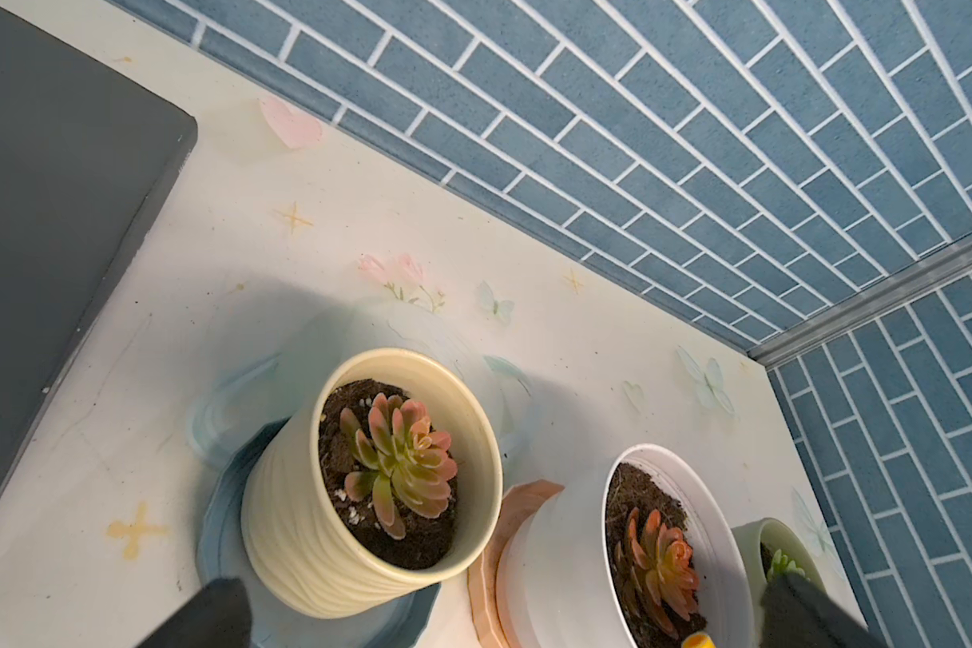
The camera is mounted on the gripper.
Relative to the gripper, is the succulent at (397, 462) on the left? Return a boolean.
true
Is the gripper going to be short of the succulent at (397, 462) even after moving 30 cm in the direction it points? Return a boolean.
false
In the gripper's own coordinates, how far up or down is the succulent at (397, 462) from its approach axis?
down: 10.1 cm
